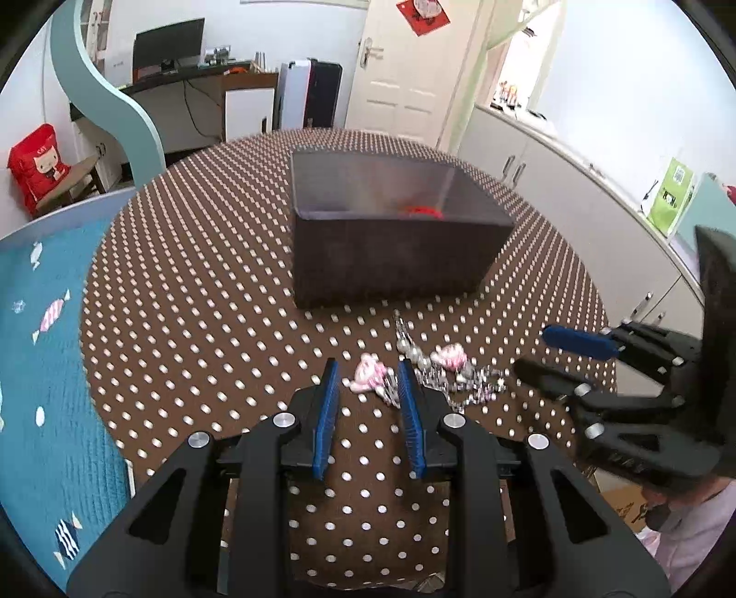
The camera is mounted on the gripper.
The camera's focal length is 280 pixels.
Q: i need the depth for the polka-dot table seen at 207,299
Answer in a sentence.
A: It's 6.5 inches away.
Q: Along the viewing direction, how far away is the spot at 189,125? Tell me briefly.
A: Approximately 59.5 inches.
